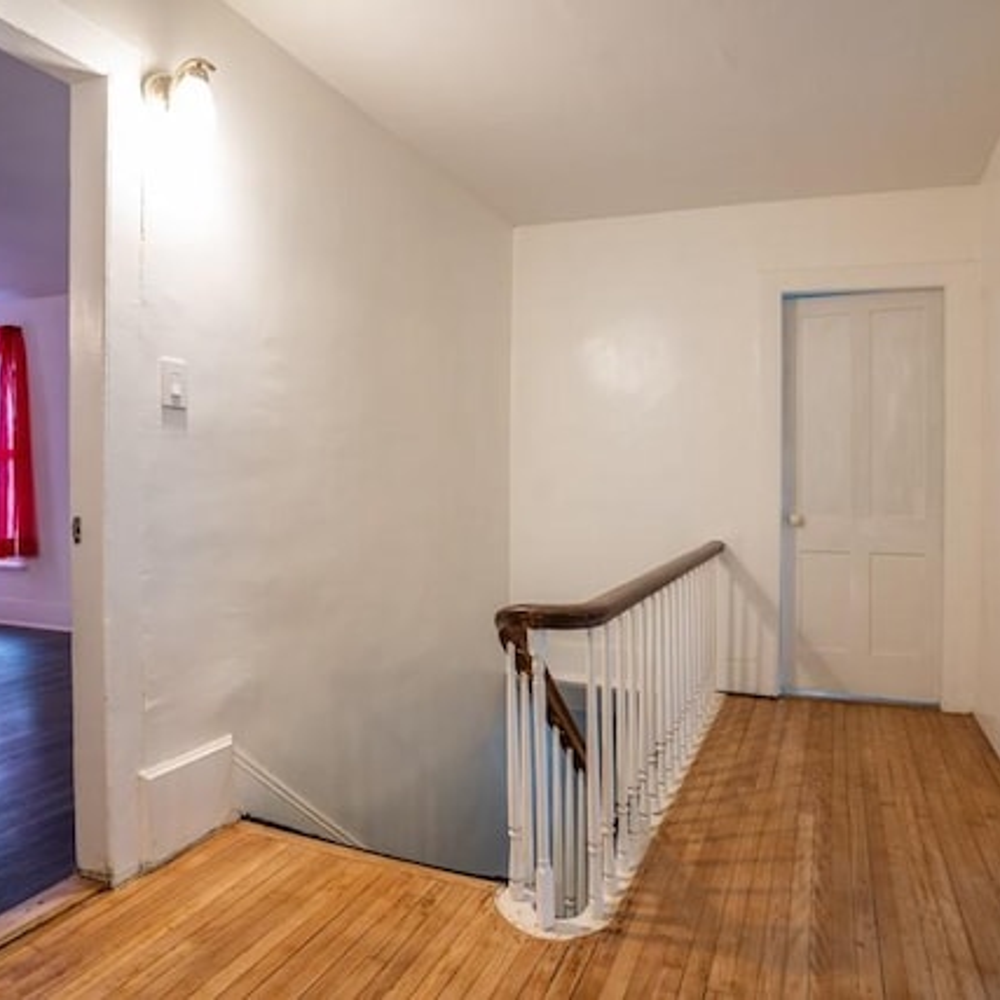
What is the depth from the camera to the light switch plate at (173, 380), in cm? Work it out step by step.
Edges: (172, 357), (174, 410)
Real size across the line of sight: about 14.5 cm
Apparent size = sqrt((174 - 172)^2 + (410 - 357)^2) = 53 px
Focal length: about 730 px
Depth = focal length * real size / apparent size = 730 * 14.5 / 53 = 199.7 cm
